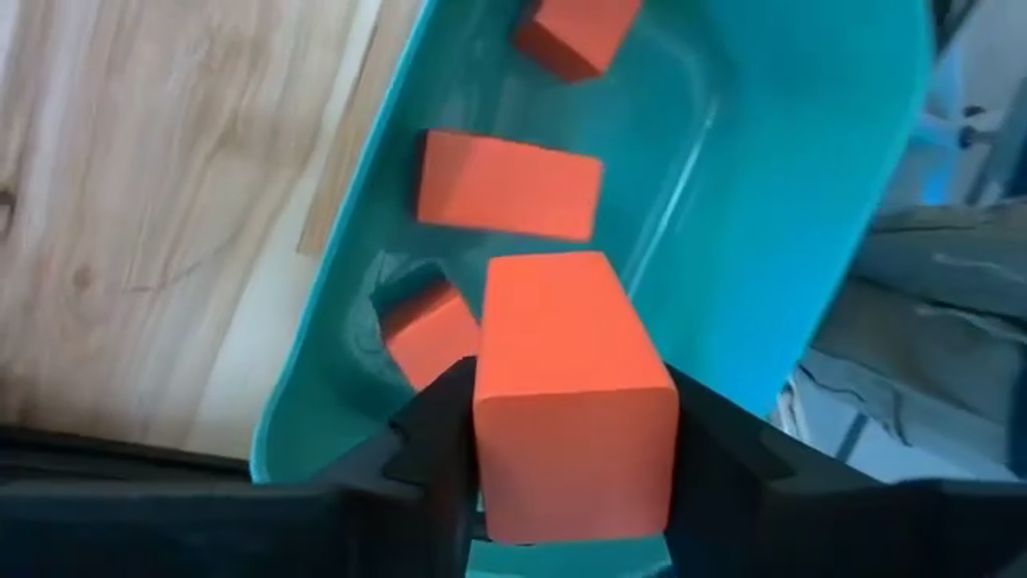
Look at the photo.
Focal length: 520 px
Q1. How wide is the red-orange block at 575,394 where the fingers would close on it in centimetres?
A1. 2.9 centimeters

